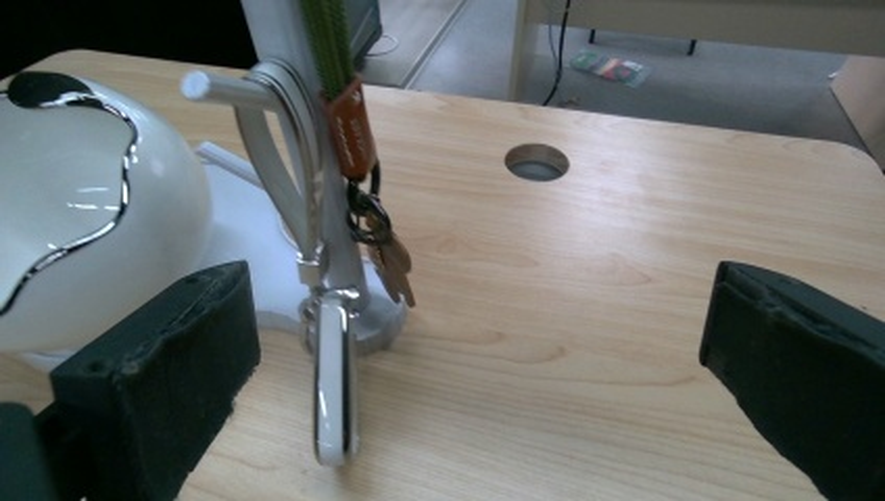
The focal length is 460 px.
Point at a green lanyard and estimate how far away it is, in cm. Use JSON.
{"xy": [328, 40], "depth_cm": 14.0}
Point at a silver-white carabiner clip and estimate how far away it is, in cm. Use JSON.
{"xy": [332, 393], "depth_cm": 18.0}
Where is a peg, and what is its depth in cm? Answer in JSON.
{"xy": [224, 88], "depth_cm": 11.5}
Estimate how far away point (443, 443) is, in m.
0.209
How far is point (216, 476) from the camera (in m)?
0.201
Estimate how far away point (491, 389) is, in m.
0.227
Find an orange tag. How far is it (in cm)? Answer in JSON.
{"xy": [349, 130], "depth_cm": 16.2}
